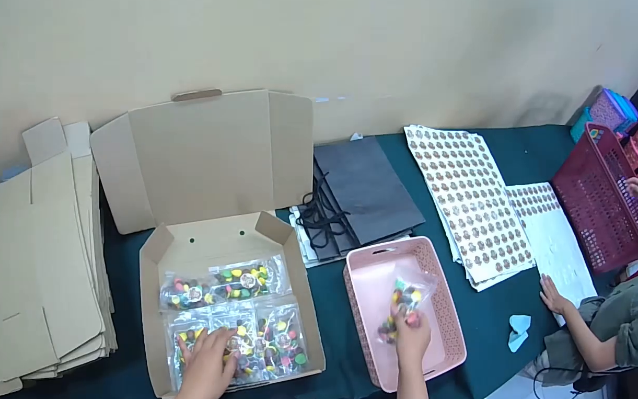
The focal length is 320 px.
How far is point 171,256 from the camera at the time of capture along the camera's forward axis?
2.261 feet

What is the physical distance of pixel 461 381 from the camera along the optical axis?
1.976 ft

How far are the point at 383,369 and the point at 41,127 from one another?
2.966 ft

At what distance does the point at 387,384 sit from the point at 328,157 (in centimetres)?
57.8

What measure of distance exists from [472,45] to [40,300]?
114.1cm

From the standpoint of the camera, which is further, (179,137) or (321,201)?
(321,201)

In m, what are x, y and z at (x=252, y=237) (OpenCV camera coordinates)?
(-0.159, 0.090, 0.751)

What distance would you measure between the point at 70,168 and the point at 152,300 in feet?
1.057

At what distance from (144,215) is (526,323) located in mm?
1057

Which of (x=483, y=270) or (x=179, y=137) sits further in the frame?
(x=483, y=270)

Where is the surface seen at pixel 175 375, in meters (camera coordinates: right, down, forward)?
(-0.280, 0.352, 0.524)

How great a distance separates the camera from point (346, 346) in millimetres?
659

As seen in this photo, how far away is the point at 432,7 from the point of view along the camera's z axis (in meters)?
0.697

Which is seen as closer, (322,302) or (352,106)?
(322,302)

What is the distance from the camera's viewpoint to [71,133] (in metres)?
0.496

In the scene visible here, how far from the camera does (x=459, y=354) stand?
0.632m

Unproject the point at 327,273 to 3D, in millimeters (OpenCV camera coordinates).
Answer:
(21, 170, 732)

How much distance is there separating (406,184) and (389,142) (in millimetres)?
155

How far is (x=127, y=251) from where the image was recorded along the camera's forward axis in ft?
2.141

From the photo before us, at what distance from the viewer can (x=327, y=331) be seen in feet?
2.187

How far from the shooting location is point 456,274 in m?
0.767
